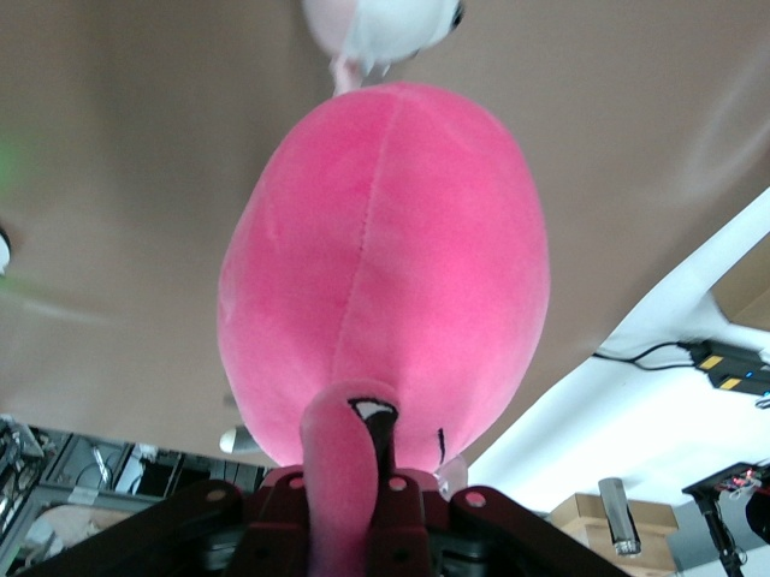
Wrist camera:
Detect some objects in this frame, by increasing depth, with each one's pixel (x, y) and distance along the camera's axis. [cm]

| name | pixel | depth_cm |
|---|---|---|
| metal cylinder | [626, 539] | 111.5 |
| cardboard box | [582, 517] | 123.5 |

